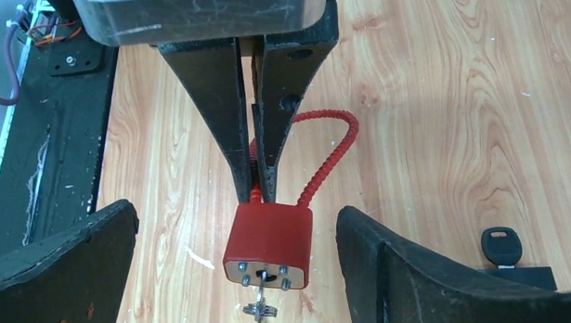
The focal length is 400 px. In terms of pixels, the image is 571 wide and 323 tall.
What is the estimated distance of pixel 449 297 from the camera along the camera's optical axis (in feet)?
0.217

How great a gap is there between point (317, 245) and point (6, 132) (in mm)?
373

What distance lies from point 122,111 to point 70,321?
14.40 inches

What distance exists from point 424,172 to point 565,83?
150 millimetres

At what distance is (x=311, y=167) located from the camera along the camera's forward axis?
14.64 inches

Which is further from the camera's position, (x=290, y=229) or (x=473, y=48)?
(x=473, y=48)

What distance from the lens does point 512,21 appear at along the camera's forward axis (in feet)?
1.320

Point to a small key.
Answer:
(261, 305)

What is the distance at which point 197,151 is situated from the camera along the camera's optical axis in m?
0.392

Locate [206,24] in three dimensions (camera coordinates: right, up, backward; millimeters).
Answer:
(-13, 22, -64)

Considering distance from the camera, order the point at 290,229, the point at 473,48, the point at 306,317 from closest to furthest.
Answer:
the point at 290,229 → the point at 306,317 → the point at 473,48

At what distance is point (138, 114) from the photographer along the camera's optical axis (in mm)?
418

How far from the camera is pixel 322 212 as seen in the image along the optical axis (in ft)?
1.164

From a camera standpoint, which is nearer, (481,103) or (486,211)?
(486,211)

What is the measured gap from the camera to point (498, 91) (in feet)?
1.237

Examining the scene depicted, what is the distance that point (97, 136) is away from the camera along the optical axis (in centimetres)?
41.3

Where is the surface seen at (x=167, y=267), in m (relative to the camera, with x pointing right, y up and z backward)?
(-0.107, -0.096, -0.352)

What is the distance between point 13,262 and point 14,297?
0.057ft
